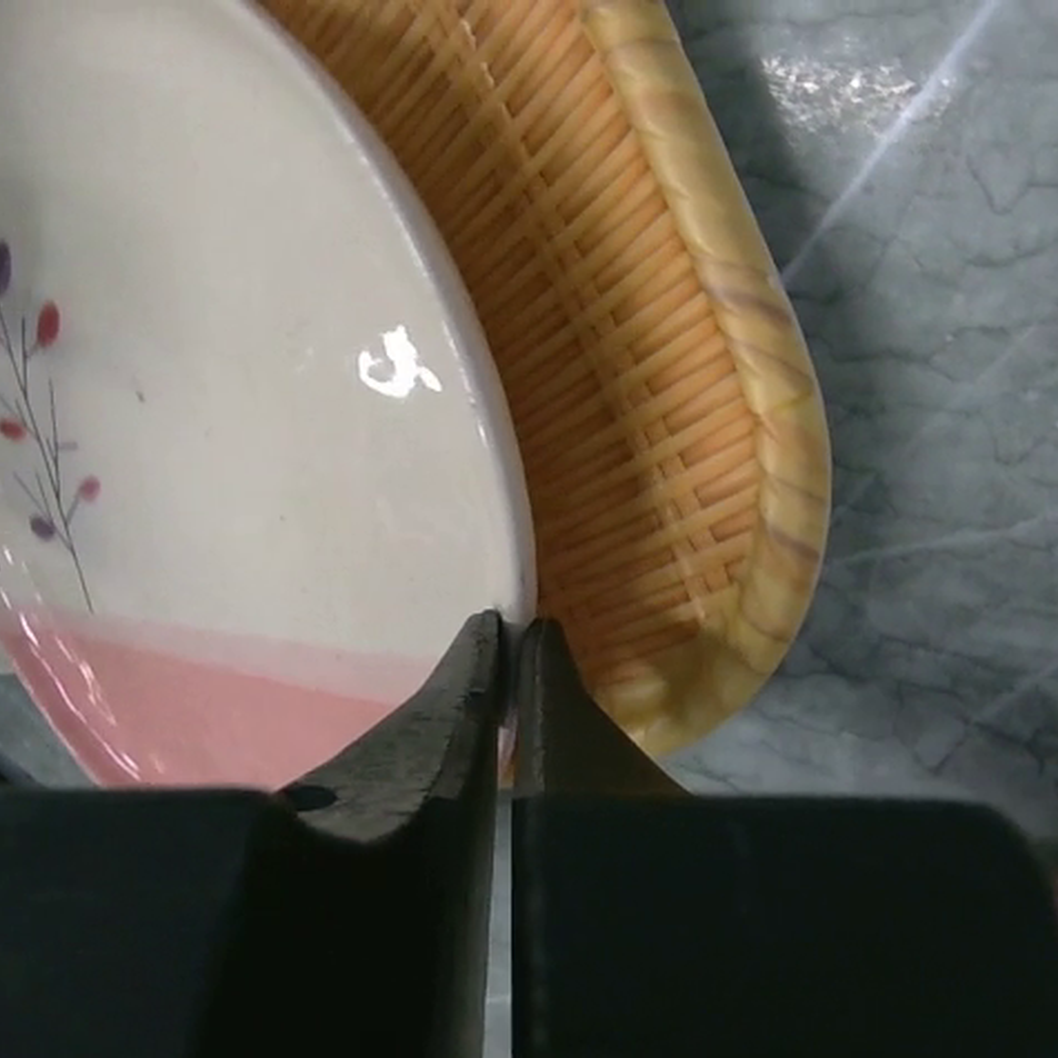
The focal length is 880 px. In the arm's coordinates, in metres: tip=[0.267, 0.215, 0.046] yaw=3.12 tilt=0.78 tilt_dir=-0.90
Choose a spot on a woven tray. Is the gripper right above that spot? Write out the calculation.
Woven tray: at (552, 132)
Spot straight below the gripper: (556, 611)
Offset right in the picture ≈ -0.001 m
Offset up in the picture ≈ 0.080 m
Picture right, in the arm's axes = (cos(yaw), sin(yaw)) = (cos(3.12), sin(3.12)) = (-1.000, 0.022)
Picture up, in the arm's axes = (-sin(yaw), cos(yaw)) = (-0.022, -1.000)
Move = offset right × picture right + offset up × picture up = -0.001 × (-1.000, 0.022) + 0.080 × (-0.022, -1.000) = (-0.001, -0.080) m
Goal = tip + move = (0.267, 0.215) + (-0.001, -0.080) = (0.266, 0.135) m
Distance to move = √((-0.001)² + (-0.080)²) = 0.080 m
Lined up (within 0.02 m)? 0.080 ≥ 0.02, so no
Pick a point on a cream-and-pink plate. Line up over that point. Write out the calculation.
Cream-and-pink plate: at (196, 387)
Spot straight below the gripper: (556, 611)
Offset right in the picture ≈ -0.086 m
Offset up in the picture ≈ 0.035 m
Picture right, in the arm's axes = (cos(yaw), sin(yaw)) = (cos(3.12), sin(3.12)) = (-1.000, 0.022)
Picture up, in the arm's axes = (-sin(yaw), cos(yaw)) = (-0.022, -1.000)
Move = offset right × picture right + offset up × picture up = -0.086 × (-1.000, 0.022) + 0.035 × (-0.022, -1.000) = (0.085, -0.037) m
Goal = tip + move = (0.267, 0.215) + (0.085, -0.037) = (0.352, 0.178) m
Distance to move = √(0.085² + (-0.037)²) = 0.093 m
Lined up before moving (within 0.02 m)? 0.093 ≥ 0.02, so no
